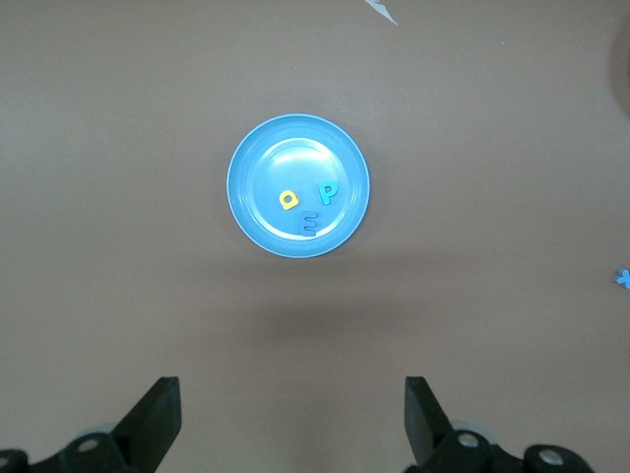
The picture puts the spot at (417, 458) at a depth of 130 mm.
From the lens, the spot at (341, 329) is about 581 mm away.
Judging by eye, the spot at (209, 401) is 607 mm from the camera.
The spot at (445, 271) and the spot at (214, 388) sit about 402 mm from each other.
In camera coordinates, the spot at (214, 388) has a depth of 602 mm.
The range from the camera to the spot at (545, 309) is 569 mm.
